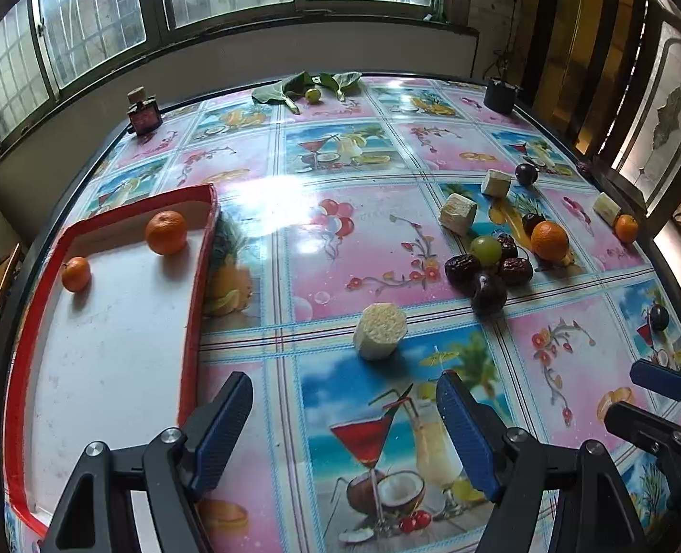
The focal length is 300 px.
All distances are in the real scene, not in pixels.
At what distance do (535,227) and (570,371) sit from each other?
12.4 centimetres

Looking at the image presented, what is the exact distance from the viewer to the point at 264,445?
0.141 meters

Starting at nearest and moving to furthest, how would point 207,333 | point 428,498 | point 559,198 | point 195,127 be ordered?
point 428,498, point 207,333, point 559,198, point 195,127

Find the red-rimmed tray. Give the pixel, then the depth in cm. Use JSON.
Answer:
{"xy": [195, 280], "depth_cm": 17.0}

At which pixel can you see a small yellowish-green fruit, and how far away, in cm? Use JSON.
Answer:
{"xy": [313, 94], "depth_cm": 39.9}

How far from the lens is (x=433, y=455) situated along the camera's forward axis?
136 mm

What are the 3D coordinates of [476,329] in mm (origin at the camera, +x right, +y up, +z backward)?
(92, -35, -182)

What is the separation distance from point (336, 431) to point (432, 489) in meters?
0.064

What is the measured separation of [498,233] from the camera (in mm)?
237

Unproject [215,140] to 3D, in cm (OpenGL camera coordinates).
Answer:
(-17.1, 19.0, -35.1)

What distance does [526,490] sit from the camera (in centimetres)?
4.6

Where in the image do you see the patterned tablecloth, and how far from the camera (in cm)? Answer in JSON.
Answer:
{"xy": [377, 222], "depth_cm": 24.0}

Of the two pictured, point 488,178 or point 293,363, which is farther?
point 488,178

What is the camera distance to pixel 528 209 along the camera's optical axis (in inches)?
10.20

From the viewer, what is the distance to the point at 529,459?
0.056 meters

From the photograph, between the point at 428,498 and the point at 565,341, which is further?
the point at 565,341

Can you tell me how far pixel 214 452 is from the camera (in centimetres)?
7.2

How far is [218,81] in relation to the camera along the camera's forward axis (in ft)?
3.186

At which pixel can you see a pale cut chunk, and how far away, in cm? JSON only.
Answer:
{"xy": [379, 331], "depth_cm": 15.5}

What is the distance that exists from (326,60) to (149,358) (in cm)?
128.6

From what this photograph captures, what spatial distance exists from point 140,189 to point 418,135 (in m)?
0.359
